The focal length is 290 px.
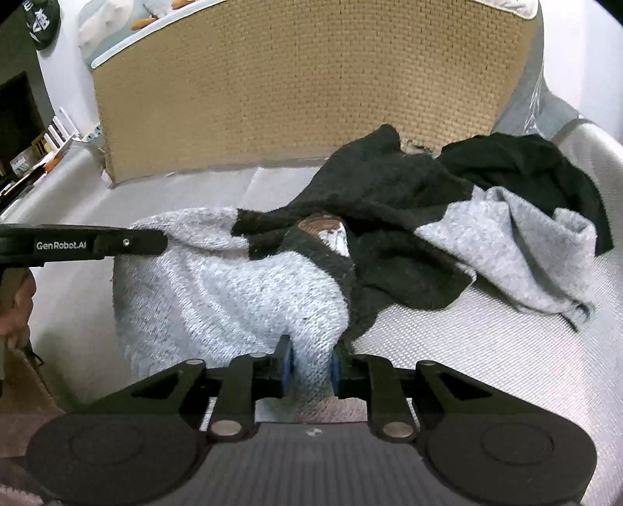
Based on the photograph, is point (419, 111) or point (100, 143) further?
point (100, 143)

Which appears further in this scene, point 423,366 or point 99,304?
point 99,304

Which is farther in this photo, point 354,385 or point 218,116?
point 218,116

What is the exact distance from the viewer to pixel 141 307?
162 millimetres

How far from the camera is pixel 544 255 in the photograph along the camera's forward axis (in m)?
0.208

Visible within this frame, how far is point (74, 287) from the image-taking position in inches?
15.86

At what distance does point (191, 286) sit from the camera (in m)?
0.163

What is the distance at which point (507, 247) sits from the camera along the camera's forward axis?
9.29 inches

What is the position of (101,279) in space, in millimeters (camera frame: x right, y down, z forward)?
(-360, 9, 400)

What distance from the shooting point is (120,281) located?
159 mm

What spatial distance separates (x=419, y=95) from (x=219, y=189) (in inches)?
16.64

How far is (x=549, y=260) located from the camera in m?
0.205

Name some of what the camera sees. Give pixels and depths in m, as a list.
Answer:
- tan woven panel (296,90): 0.484 m
- separate black garment (545,171): 0.287 m

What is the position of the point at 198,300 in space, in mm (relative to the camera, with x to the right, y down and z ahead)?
(-67, 16, 161)

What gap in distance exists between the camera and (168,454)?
4.3 cm

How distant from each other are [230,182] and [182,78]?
299 millimetres

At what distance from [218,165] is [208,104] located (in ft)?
0.481

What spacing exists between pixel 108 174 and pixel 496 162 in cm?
94.2
